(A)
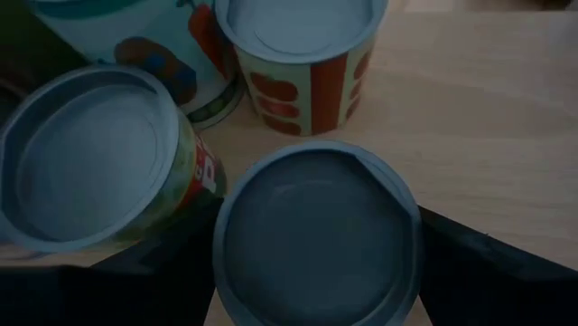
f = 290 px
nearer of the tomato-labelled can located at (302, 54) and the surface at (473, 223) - the tomato-labelled can located at (302, 54)
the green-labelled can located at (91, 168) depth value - 10.0 cm
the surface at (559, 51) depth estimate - 15.8 cm
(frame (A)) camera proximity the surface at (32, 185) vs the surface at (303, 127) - the surface at (32, 185)
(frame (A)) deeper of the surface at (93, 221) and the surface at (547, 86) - the surface at (547, 86)
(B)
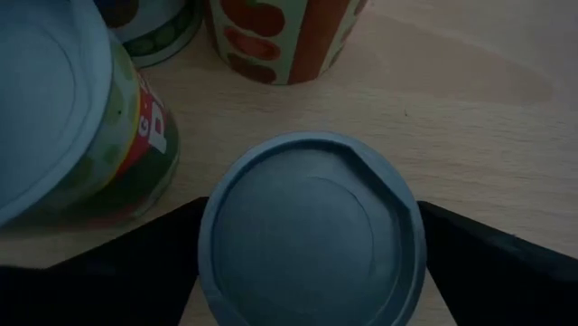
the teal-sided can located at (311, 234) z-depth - 8.9 cm
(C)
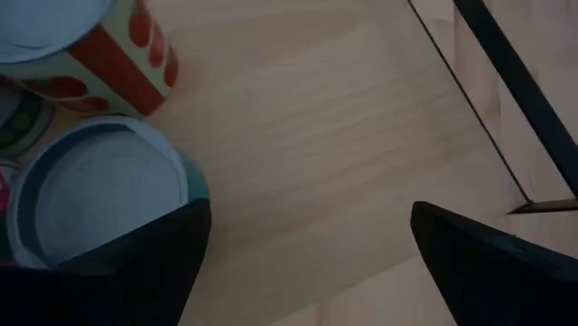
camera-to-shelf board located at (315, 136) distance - 14.7 cm
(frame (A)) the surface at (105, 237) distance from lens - 8.4 cm
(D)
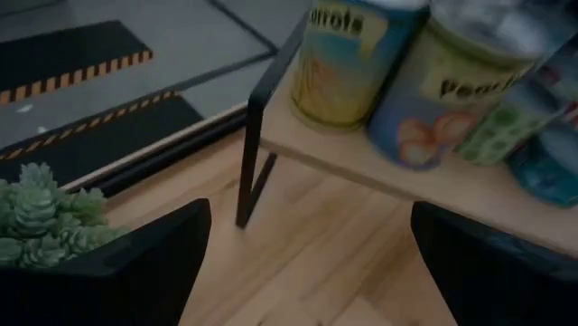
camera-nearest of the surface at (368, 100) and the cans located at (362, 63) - the cans located at (362, 63)
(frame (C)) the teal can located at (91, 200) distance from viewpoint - 11.0 cm
